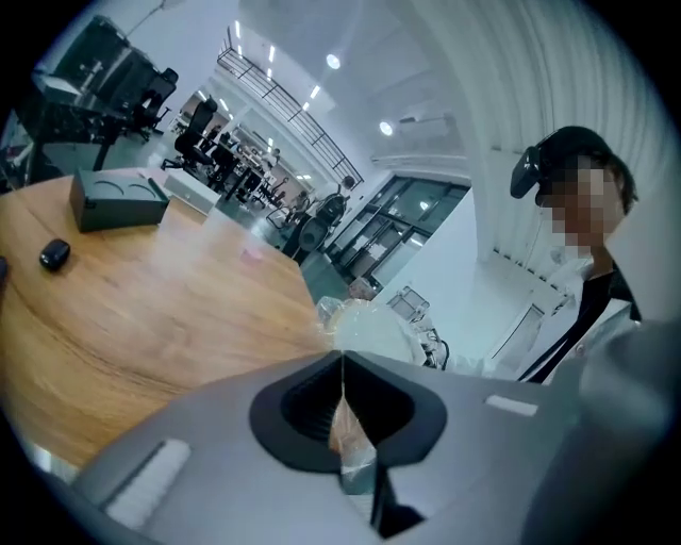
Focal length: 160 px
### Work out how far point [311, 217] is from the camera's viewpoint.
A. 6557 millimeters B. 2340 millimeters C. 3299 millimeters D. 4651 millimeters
B

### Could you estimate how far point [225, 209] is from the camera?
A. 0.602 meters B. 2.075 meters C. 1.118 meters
B

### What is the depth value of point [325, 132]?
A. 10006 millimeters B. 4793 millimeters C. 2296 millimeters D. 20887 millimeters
B

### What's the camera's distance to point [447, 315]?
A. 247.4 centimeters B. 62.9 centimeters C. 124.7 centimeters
A

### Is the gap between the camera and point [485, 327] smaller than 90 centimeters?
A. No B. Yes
A

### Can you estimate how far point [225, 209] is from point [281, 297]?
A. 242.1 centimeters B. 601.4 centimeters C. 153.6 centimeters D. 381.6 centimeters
A

